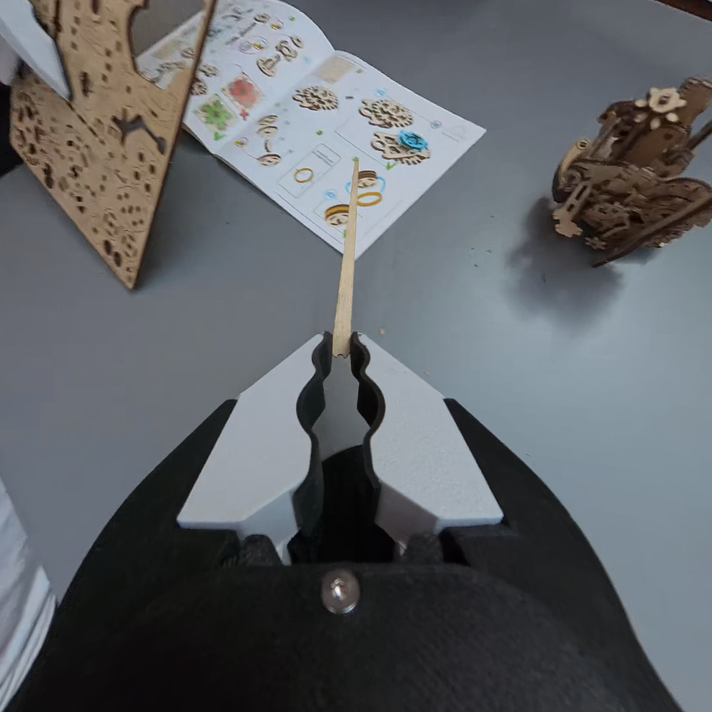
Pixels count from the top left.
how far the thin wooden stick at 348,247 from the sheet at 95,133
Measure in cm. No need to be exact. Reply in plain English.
The vector from the thin wooden stick at 348,247 to the sheet at 95,133 has a length of 18 centimeters.
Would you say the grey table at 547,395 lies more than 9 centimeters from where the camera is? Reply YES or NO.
YES
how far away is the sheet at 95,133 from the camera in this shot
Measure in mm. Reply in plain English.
In this image, the depth of the sheet at 95,133 is roughly 196 millimeters.
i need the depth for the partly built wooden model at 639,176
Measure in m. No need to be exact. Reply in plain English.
The camera sees the partly built wooden model at 639,176 at a depth of 0.15 meters.
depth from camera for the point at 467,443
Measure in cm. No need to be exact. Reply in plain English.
The point at 467,443 sits 8 centimeters from the camera.
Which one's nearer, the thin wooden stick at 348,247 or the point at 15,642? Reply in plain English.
Checking the thin wooden stick at 348,247 against the point at 15,642, the one with less depth is the thin wooden stick at 348,247.
